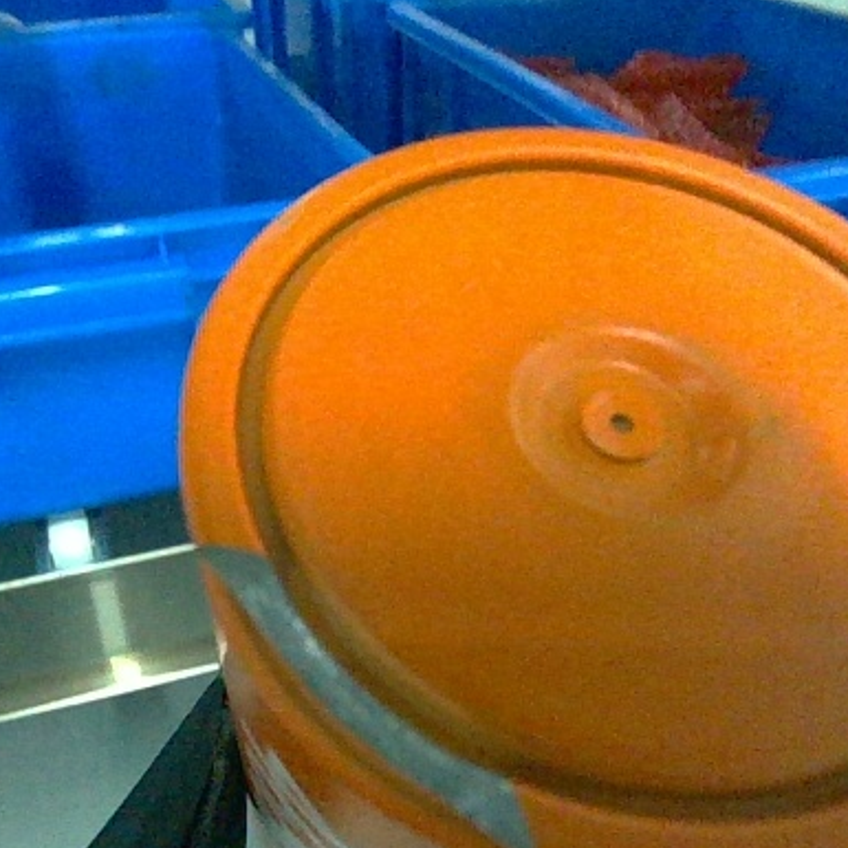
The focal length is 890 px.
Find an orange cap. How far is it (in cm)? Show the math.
Location: (609, 470)
Edge pixels: (464, 755), (753, 177)
Span in pixels = sqrt((753 - 464)^2 + (755 - 177)^2) = 646 px
Physical span ≈ 4.7 cm
Depth = focal length * physical span / span in pixels = 890 * 4.7 / 646 = 6.5 cm
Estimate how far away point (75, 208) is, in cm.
77.1
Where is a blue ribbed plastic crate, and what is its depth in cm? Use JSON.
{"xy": [84, 161], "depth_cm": 75.2}
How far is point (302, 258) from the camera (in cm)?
6.2
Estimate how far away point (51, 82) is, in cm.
71.3
